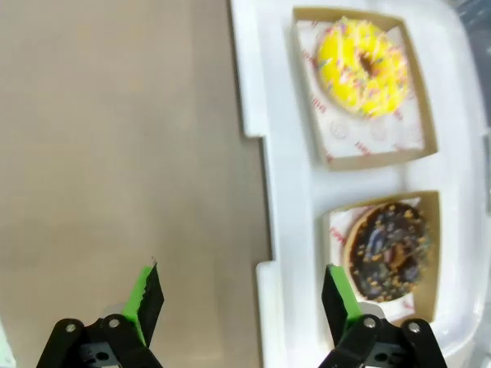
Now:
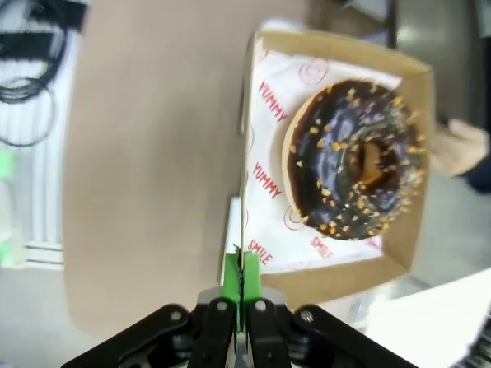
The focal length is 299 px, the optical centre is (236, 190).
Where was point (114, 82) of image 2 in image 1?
[21, 107]
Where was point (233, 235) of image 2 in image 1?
[271, 331]
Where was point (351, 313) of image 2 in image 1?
out of view
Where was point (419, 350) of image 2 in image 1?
out of view
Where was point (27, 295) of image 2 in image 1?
out of view
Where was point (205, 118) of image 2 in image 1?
[176, 128]
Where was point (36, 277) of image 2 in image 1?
hidden
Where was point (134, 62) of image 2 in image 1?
[46, 67]
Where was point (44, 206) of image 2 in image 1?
hidden
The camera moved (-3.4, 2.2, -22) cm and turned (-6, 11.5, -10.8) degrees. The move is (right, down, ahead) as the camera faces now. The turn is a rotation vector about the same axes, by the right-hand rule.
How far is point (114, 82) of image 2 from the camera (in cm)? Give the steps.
In image 1: (21, 107)
Lens distortion: too large to triangulate
Depth ~ 37.6 cm
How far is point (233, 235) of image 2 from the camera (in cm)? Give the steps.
In image 1: (271, 331)
Lens distortion: too large to triangulate
Depth ~ 46.0 cm
